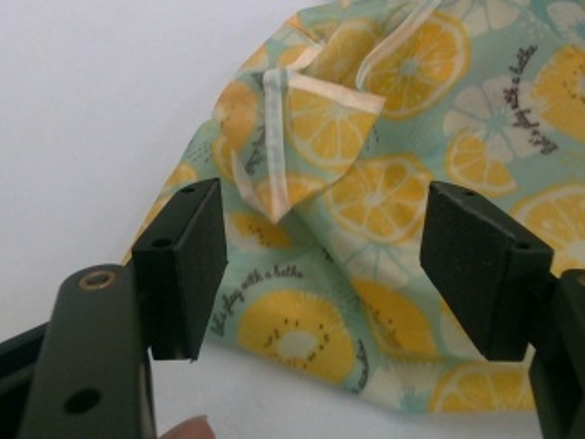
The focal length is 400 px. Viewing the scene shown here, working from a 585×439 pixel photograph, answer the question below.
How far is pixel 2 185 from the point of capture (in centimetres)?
21.1

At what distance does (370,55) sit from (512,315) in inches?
5.68

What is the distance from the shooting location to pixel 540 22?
6.35 inches

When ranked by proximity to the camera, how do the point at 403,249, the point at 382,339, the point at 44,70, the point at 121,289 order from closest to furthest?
the point at 121,289 < the point at 403,249 < the point at 382,339 < the point at 44,70

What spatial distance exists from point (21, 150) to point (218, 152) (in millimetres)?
115

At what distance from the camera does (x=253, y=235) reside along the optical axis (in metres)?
0.183

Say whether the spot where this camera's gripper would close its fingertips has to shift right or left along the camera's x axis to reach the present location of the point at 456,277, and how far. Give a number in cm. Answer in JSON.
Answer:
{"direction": "right", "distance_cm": 3.3}

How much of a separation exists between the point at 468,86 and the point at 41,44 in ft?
0.915

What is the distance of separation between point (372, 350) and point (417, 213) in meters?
0.063

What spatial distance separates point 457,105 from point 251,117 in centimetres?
8.8

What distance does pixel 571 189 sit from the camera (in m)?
0.145

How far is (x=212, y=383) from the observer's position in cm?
17.0

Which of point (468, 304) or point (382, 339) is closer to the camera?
point (468, 304)

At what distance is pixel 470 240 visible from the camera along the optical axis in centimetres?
8.9

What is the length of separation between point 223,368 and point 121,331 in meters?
0.123

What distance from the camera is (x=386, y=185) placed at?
0.563 feet

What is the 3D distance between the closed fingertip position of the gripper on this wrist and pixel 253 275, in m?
0.073

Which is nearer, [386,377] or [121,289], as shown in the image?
[121,289]

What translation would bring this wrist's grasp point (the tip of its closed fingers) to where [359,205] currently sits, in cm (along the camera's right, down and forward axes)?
(2.1, -0.1, 5.7)

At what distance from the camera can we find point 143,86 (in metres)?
0.262

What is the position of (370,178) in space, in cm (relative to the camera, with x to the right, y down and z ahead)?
(3.4, -1.8, 17.3)

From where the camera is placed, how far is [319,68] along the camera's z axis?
19.0cm

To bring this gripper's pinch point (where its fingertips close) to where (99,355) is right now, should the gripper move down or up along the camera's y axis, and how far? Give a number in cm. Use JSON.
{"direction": "down", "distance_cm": 2.4}

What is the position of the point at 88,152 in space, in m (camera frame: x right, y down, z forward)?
(-0.117, -0.038, 0.229)

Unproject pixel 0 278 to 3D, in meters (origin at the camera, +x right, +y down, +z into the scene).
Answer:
(-0.135, 0.028, 0.185)

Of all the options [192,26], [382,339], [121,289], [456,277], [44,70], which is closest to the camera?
[121,289]
